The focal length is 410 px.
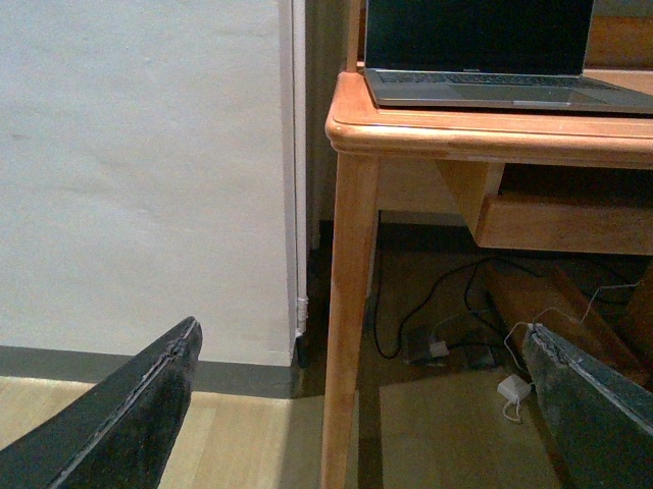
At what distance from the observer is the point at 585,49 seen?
1.758ft

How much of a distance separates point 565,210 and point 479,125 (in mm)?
108

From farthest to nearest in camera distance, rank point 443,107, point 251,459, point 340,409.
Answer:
point 251,459 > point 340,409 > point 443,107

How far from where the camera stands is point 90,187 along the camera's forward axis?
72.1 centimetres

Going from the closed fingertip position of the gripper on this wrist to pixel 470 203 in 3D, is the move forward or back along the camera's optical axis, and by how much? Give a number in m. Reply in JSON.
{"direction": "forward", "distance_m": 0.290}

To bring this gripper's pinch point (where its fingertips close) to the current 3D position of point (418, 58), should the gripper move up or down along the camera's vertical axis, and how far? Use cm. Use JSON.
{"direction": "up", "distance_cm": 28.2}

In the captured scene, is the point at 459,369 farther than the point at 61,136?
Yes

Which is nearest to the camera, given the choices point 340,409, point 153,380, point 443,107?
point 153,380

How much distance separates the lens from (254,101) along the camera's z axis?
25.22 inches

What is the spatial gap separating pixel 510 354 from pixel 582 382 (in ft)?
3.781

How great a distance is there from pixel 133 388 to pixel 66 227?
0.832 metres

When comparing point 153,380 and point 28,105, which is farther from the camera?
point 28,105

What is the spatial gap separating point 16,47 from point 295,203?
0.490 m

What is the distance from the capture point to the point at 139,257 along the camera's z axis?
797 millimetres

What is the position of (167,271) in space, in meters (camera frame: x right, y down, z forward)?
(-0.317, 0.043, 0.813)

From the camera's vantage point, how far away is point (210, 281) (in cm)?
82.3

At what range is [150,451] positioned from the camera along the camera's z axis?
78 mm

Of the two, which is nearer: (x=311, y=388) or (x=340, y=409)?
(x=340, y=409)

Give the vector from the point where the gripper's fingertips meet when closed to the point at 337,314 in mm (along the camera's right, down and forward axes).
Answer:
(4, 52, 362)

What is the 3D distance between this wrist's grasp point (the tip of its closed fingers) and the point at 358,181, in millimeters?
284

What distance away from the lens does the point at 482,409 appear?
0.961 metres

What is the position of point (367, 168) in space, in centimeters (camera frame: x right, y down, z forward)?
(3.7, -7.3, 36.3)

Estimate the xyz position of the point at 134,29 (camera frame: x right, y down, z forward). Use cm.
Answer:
(-28.0, -32.3, 58.9)

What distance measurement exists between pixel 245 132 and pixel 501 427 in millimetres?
840

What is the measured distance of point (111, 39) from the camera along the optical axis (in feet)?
1.955

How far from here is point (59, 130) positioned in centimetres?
66.9

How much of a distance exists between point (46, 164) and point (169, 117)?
0.248 meters
